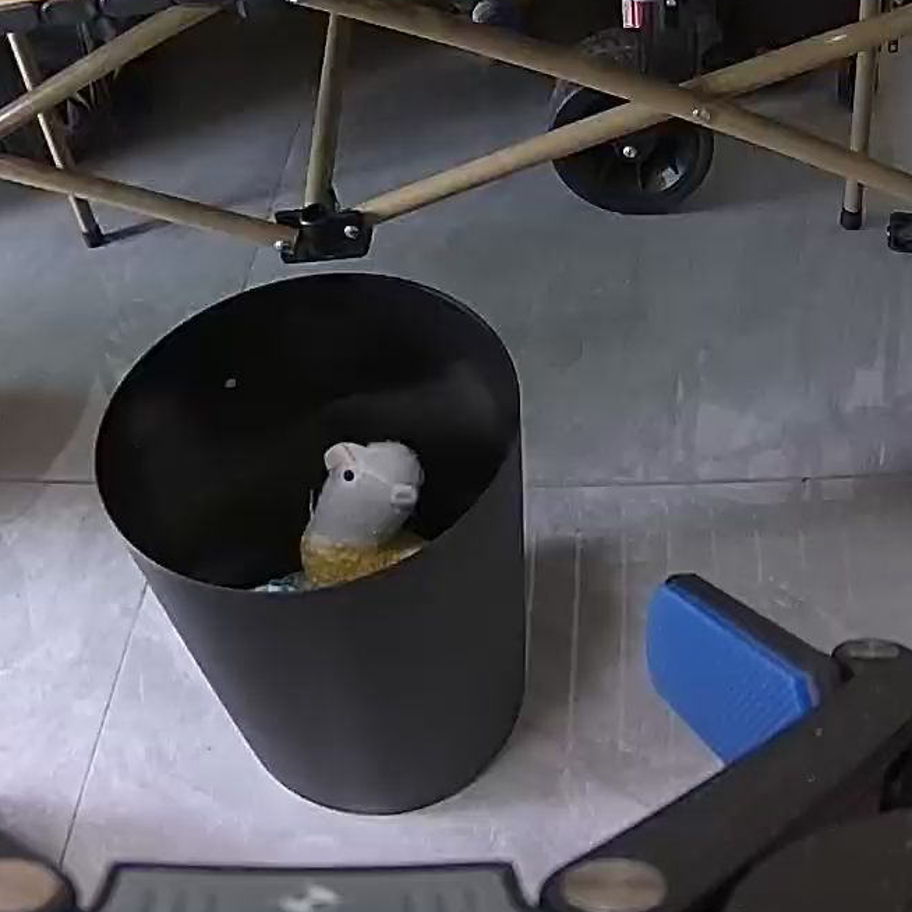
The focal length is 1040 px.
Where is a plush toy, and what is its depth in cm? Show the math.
Position in the image: (368, 499)
Endpoints: (311, 514), (409, 514)
Size in the image = 409 - 311 = 98 px
Actual size ≈ 6.5 cm
Depth = focal length * actual size / size in the image = 1040 * 6.5 / 98 = 69.0 cm
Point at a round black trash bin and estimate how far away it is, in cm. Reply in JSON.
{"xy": [368, 695], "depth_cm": 50.4}
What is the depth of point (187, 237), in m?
1.15
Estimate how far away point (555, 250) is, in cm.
100.3
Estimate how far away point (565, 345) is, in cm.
90.3
